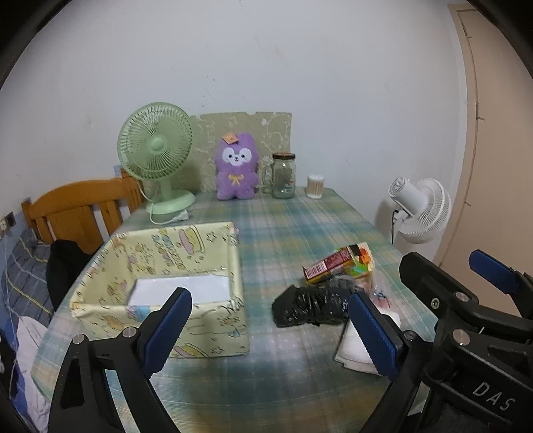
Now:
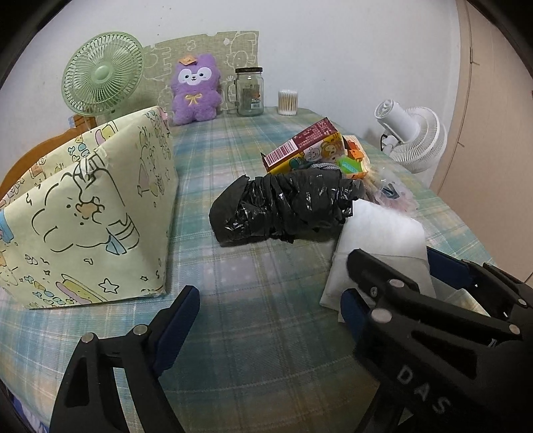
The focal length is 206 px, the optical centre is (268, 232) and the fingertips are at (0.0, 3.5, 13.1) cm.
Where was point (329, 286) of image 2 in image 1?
[340, 351]
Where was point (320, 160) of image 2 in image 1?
[340, 273]
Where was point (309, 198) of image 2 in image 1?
[331, 308]
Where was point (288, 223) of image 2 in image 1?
[318, 317]
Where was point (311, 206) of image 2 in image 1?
[332, 311]
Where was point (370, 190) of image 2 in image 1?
[368, 290]
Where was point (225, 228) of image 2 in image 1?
[283, 319]
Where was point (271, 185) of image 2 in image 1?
[310, 295]
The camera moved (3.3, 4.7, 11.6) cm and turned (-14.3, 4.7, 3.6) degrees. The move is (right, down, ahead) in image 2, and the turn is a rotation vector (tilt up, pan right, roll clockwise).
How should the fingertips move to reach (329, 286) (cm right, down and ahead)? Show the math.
In image 1: (340, 351)
Lens distortion: too large to triangulate
Depth by eye ≈ 11.8 cm
Right of the camera ≈ 3.7 cm
Down from the camera ≈ 3.3 cm
Offset = (right, down, depth) - fingertips = (3.7, 3.3, 11.8) - (0.0, 3.5, 13.1) = (3.7, -0.2, -1.3) cm
Between the fingers? maybe
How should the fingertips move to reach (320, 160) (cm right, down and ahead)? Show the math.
In image 1: (340, 273)
Lens distortion: too large to triangulate
Depth by eye ≈ 17.7 cm
Right of the camera ≈ 4.8 cm
Down from the camera ≈ -6.7 cm
Offset = (right, down, depth) - fingertips = (4.8, -6.7, 17.7) - (0.0, 3.5, 13.1) = (4.8, -10.2, 4.6) cm
Between the fingers? no
